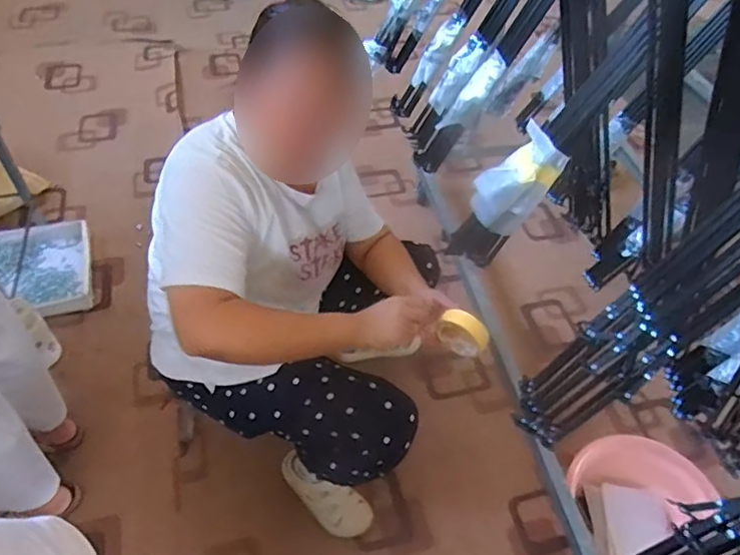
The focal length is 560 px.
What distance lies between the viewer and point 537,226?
1988 millimetres

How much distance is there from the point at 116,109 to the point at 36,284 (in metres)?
0.800

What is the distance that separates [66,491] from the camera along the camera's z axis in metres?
1.246

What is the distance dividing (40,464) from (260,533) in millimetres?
499

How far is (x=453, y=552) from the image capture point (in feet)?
4.174

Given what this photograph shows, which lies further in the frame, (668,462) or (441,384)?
(441,384)

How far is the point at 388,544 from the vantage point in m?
1.276

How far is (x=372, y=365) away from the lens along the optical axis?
1619mm

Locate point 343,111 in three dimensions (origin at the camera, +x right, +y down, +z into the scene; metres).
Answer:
(-0.044, -0.277, 0.943)

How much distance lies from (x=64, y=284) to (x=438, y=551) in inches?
49.31

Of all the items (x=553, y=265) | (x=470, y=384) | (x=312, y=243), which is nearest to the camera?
(x=312, y=243)

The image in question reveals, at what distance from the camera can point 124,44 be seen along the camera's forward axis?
232.8 centimetres

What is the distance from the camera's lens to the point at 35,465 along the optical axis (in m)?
1.118

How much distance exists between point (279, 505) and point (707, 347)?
975 millimetres

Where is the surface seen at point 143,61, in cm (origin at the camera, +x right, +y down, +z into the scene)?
(-91.0, -86.8, 225.4)

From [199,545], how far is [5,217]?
115.3 cm

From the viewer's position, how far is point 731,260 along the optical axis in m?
0.654

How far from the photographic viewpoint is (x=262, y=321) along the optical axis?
0.804m

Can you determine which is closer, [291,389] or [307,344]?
[307,344]

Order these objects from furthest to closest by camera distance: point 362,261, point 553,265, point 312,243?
point 553,265
point 362,261
point 312,243

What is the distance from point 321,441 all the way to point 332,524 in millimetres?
339

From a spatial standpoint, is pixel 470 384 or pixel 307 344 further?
pixel 470 384

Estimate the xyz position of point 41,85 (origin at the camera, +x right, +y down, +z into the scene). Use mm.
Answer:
(-1231, -719, 2094)
